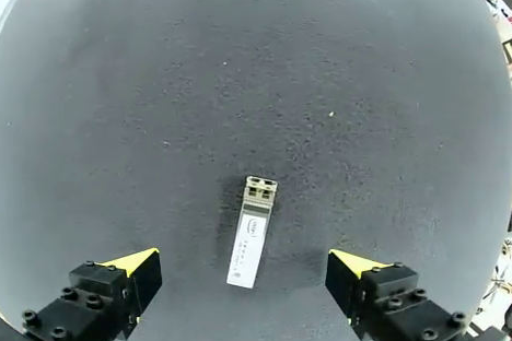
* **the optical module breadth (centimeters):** 1.4
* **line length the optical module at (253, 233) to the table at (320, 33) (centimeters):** 11.5
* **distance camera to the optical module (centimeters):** 10.5
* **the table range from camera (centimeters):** 11.0
